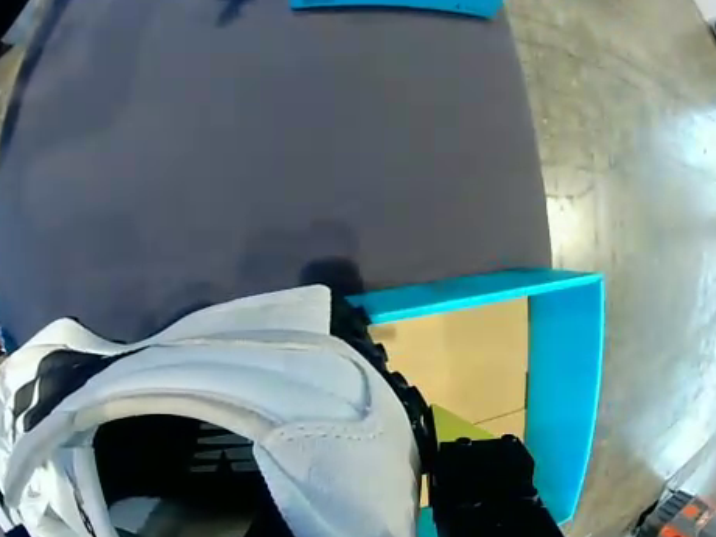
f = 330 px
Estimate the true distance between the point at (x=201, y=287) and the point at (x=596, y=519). 3.039 m
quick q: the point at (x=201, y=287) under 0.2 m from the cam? no
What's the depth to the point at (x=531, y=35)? 1.200 m
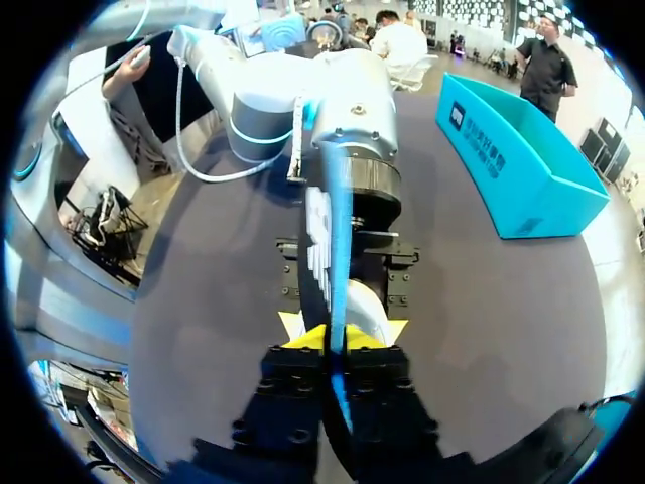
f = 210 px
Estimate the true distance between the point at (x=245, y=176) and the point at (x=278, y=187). 0.089 m
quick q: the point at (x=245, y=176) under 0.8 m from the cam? yes
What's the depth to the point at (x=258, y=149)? 0.268 m
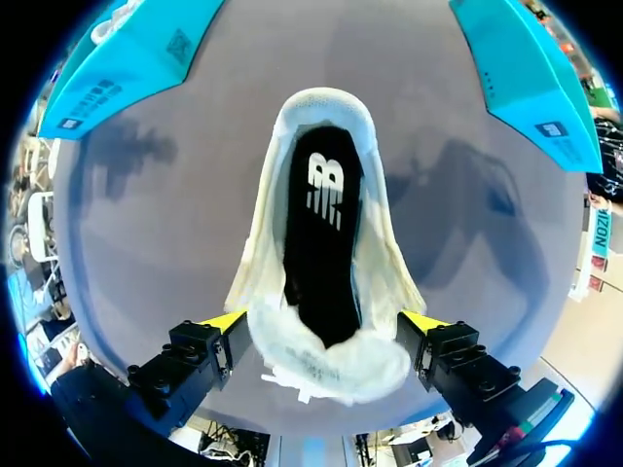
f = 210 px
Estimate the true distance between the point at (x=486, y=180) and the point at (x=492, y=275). 0.143 m
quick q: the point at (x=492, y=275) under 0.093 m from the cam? no
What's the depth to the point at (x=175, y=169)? 0.178 m
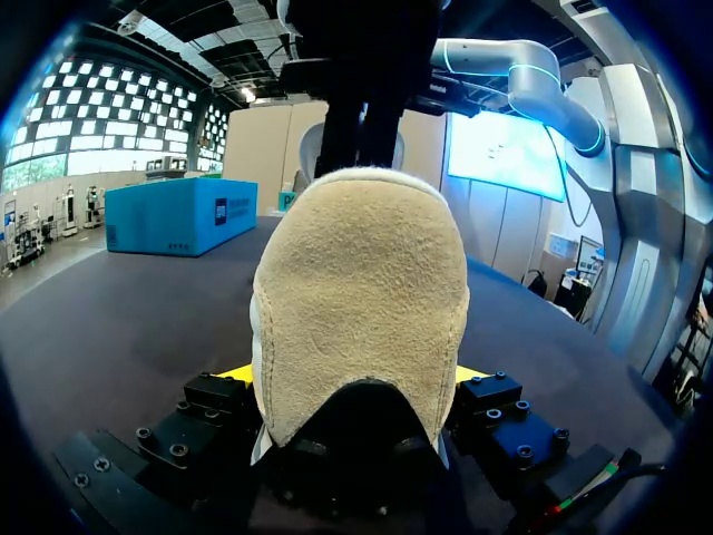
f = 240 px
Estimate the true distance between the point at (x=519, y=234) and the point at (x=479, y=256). 0.590 m
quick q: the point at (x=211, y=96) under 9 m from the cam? yes
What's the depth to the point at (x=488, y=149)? 1.522 m
